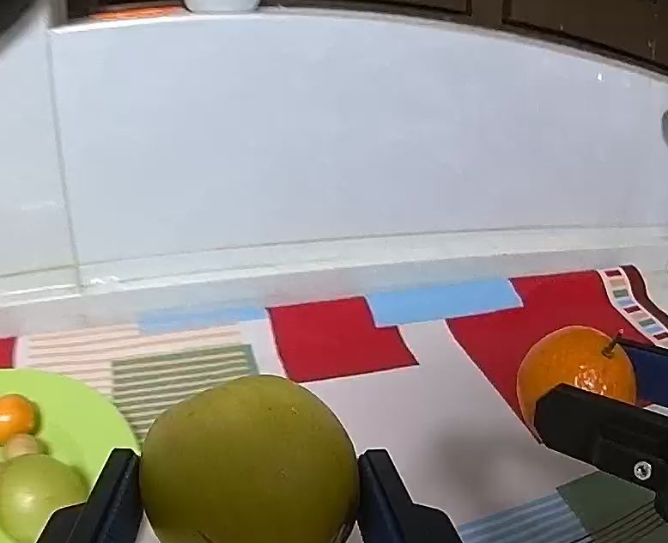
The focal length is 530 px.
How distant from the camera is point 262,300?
43.4 cm

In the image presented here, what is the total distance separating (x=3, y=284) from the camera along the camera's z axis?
1.198 feet

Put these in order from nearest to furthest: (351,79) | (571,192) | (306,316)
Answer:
(351,79), (306,316), (571,192)

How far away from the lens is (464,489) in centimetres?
29.8

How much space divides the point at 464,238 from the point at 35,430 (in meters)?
0.403

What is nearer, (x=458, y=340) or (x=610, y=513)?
(x=610, y=513)

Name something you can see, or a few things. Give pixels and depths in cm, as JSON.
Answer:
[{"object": "large green fruit", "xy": [248, 482], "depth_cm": 9.4}, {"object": "orange", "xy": [579, 376], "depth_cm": 14.3}]

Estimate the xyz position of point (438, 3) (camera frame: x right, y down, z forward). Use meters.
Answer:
(0.108, -0.257, 0.457)

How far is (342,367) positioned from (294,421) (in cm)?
29.3

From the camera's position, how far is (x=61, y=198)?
1.169 ft

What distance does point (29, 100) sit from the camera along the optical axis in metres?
0.315

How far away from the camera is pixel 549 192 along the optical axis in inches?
20.36

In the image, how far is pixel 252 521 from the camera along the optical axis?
0.303ft

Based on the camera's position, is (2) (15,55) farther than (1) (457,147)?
No

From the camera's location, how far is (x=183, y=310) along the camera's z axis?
1.359 ft

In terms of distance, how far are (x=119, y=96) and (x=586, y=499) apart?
1.370 ft

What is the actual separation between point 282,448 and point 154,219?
32.9 cm

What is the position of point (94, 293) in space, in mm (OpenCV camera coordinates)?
(-188, 15, 386)
